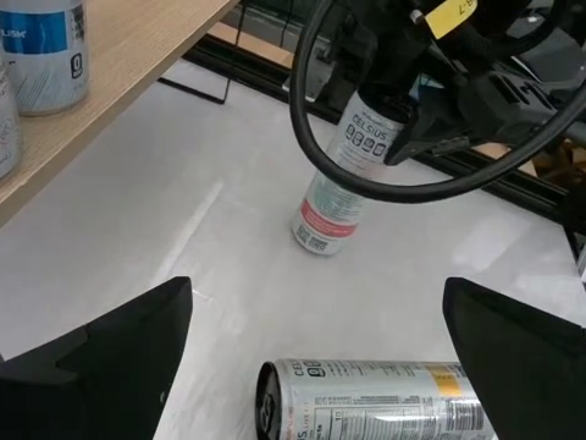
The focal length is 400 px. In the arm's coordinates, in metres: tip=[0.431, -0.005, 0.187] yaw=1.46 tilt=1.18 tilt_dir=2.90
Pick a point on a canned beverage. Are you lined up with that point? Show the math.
Canned beverage: at (321, 220)
Spot straight below the gripper: below the picture
Gap right in the picture ≈ 0.071 m
Gap up in the picture ≈ 0.189 m
Picture right, in the arm's axes = (cos(yaw), sin(yaw)) = (cos(1.46), sin(1.46)) = (0.111, 0.994)
Picture up, in the arm's axes = (-sin(yaw), cos(yaw)) = (-0.994, 0.111)
Move = gap right * picture right + gap up * picture up = 0.071 * (0.111, 0.994) + 0.189 * (-0.994, 0.111) = (-0.180, 0.092) m
Target = tip + move = (0.431, -0.005) + (-0.180, 0.092) = (0.251, 0.087) m
Length of the move = sqrt((-0.180)^2 + 0.092^2) = 0.202 m
Lined up (within 0.02 m)? 0.202 >= 0.02, so no
